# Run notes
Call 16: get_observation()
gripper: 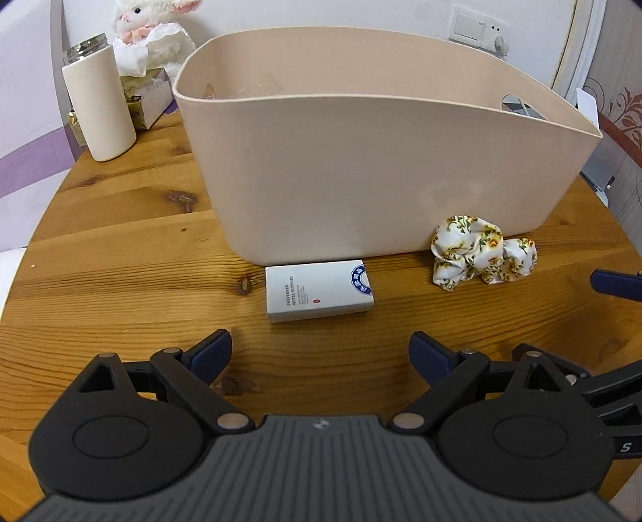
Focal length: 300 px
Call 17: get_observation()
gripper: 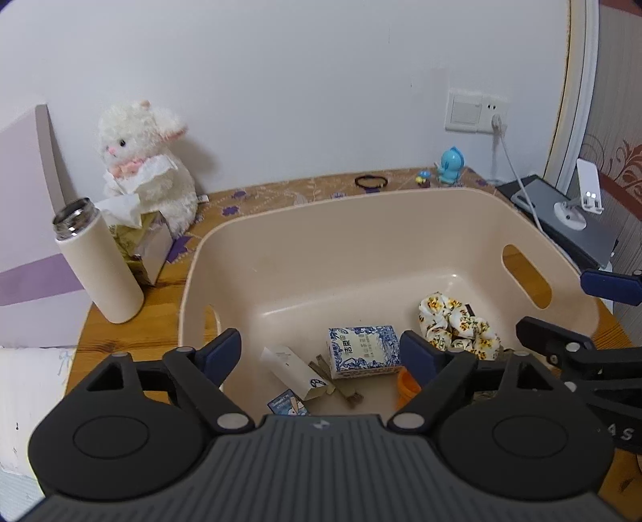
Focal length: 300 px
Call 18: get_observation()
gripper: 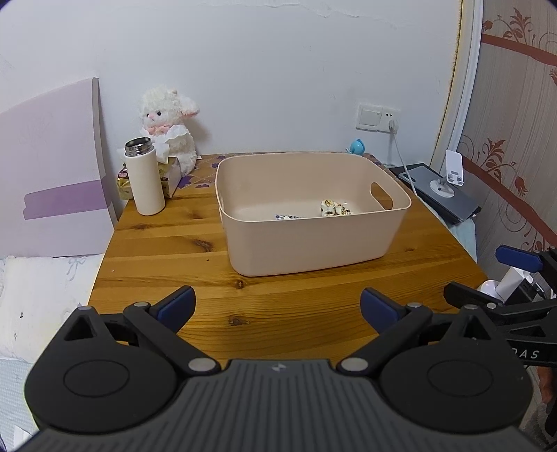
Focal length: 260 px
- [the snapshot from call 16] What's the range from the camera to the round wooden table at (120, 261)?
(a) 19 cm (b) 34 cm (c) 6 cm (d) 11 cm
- a
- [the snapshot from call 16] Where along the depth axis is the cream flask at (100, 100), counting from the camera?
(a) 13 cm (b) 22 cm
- b
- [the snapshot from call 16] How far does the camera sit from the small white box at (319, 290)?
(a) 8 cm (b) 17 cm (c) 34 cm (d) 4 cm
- b
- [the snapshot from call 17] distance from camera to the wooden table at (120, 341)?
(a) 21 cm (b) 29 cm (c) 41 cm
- b
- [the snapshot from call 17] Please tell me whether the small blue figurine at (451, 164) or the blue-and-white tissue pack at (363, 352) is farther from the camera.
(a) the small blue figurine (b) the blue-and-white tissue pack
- a
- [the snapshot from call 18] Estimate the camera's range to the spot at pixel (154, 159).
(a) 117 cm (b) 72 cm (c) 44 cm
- c
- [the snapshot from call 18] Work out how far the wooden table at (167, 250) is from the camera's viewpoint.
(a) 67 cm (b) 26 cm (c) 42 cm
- c
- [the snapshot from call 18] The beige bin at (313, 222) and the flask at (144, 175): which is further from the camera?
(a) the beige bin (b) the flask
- b
